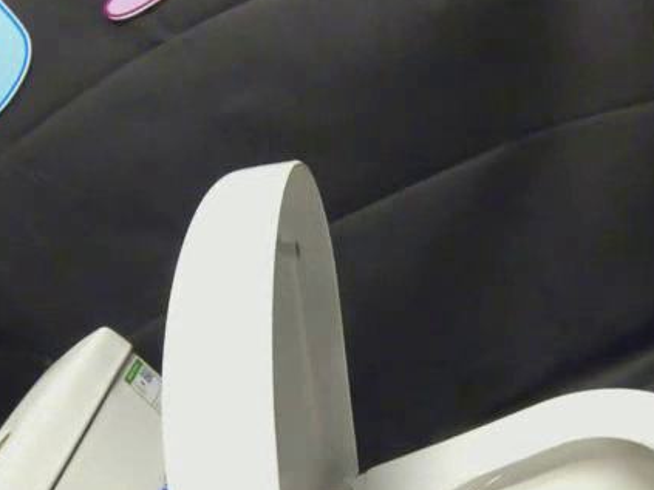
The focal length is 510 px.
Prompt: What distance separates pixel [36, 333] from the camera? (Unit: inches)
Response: ~28.2 in

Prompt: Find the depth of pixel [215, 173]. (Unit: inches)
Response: ~26.4 in

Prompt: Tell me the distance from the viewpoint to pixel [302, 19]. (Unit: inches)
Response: ~24.2 in

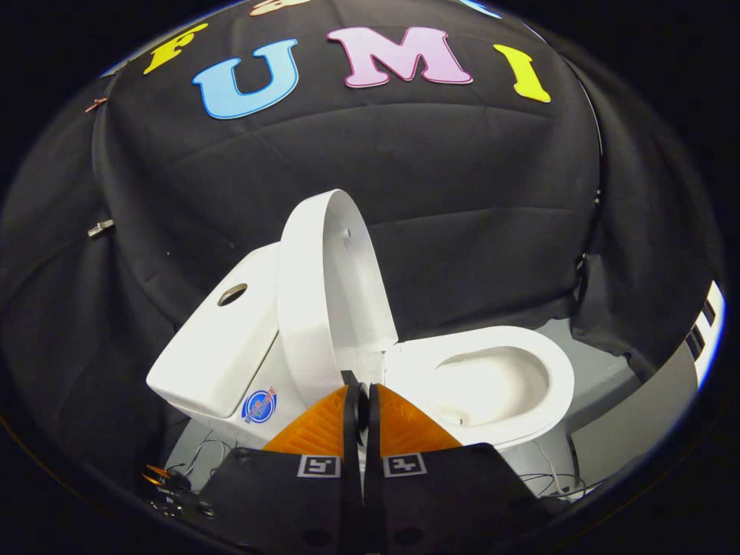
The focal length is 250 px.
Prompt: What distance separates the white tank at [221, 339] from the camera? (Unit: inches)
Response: ~8.4 in

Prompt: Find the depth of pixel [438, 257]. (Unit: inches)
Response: ~29.2 in

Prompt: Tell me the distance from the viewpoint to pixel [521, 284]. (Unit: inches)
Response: ~32.2 in

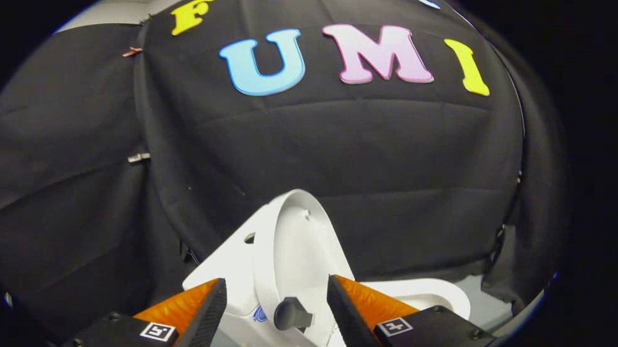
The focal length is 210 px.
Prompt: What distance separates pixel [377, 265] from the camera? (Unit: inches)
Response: ~31.7 in

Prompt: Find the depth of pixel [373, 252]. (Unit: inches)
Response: ~31.2 in

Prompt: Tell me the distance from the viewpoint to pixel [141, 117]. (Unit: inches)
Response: ~28.1 in

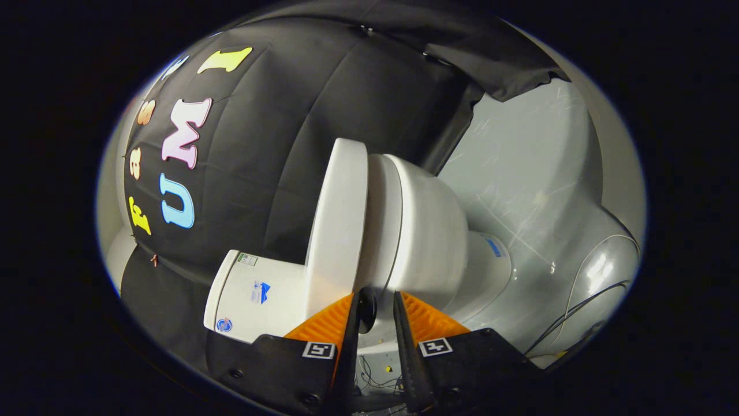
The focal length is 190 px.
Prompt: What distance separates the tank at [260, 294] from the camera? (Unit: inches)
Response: ~13.6 in

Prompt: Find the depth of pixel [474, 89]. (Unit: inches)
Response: ~21.3 in

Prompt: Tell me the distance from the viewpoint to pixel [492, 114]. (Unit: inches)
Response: ~19.8 in

